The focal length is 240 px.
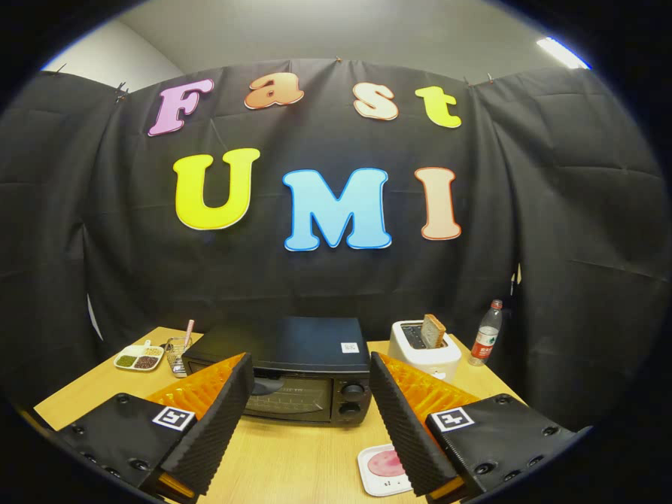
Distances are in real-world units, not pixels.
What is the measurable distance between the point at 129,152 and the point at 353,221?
0.947 meters

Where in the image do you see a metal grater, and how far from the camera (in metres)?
(175, 355), 0.460 metres

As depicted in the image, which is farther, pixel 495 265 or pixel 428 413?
pixel 495 265

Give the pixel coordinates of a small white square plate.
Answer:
(378, 469)

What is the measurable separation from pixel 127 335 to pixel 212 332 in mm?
591

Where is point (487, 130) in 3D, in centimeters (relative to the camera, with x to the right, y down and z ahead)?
(64.3, -58.1, 73.0)

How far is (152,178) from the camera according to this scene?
25.04 inches

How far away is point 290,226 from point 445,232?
529 mm

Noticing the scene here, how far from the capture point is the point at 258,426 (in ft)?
1.066

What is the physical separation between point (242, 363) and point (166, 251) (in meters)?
0.744

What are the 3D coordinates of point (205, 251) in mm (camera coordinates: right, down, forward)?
(-409, -3, 687)

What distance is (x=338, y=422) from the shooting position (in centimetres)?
32.8

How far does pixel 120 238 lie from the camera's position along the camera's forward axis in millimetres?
612

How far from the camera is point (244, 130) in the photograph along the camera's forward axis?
0.690 metres

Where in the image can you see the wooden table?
(289, 463)

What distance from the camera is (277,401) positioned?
32.0 cm

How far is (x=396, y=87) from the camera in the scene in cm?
76.6

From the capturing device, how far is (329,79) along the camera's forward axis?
731mm

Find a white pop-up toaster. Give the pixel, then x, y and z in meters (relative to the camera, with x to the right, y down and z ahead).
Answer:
(425, 350), at (0.172, 0.211, 0.398)

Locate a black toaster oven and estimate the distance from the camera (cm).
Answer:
(289, 369), 31.6 cm

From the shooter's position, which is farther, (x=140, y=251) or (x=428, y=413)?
(x=140, y=251)

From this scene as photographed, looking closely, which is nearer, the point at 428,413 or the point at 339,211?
the point at 428,413

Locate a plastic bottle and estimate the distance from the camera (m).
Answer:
(487, 332), 0.486 m
